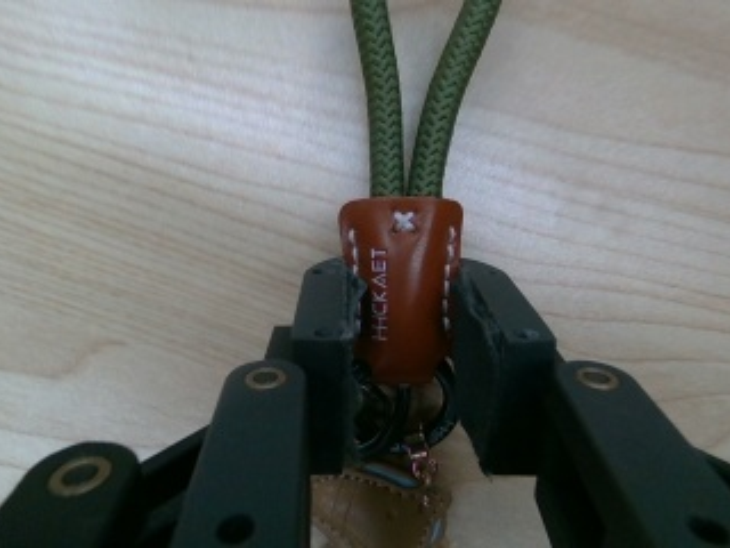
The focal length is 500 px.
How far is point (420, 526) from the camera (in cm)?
9.2
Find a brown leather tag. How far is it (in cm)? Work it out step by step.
Position in the image: (398, 231)
Opposite edges: (401, 197), (401, 382)
Size in pixels = 382 - 197 = 185 px
True size: about 3.2 cm
Depth = focal length * true size / size in pixels = 500 * 3.2 / 185 = 8.6 cm
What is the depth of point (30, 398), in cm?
11.7
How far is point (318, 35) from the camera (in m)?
0.11
